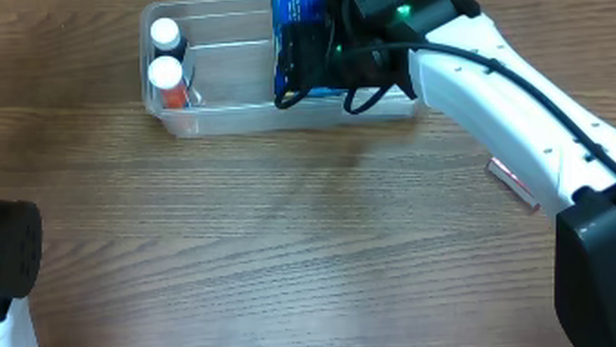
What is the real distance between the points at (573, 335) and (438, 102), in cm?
18.0
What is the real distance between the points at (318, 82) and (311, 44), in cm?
3.6
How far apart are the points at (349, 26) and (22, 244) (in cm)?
34.9
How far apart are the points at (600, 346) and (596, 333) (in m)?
0.010
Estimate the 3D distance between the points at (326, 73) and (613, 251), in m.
0.373
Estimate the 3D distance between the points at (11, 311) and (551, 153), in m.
0.360
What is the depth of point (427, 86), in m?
0.595
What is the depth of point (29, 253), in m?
0.535
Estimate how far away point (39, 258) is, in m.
0.555
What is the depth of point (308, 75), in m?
0.774
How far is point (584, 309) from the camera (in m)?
0.487
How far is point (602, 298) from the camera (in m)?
0.457
